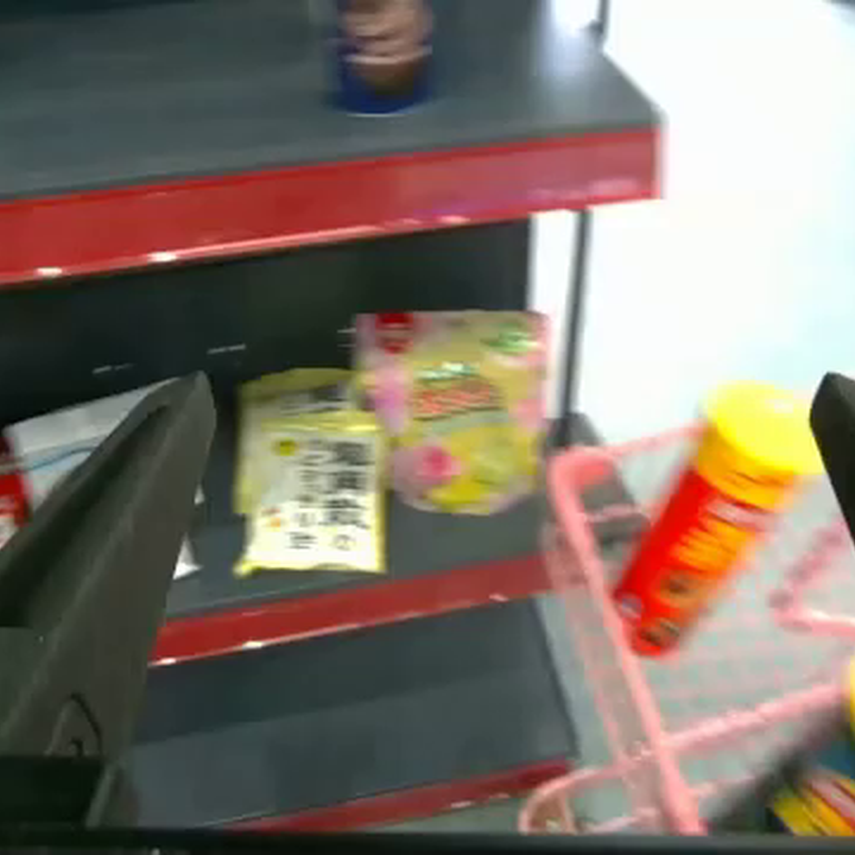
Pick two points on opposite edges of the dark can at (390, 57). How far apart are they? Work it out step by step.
Physical size ≈ 5.1 cm
Edges: (333, 57), (431, 57)
Size in pixels = 431 - 333 = 98 px
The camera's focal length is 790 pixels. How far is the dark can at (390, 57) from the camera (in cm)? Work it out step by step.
Distance from the camera = focal length × physical size / size in pixels = 790 × 5.1 / 98 = 41.1 cm
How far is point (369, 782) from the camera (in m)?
0.967
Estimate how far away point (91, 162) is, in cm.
41.3
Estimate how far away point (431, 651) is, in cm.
106.0
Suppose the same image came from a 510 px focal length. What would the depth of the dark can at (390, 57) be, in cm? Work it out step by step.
Distance from the camera = focal length × physical size / size in pixels = 510 × 5.1 / 98 = 26.5 cm
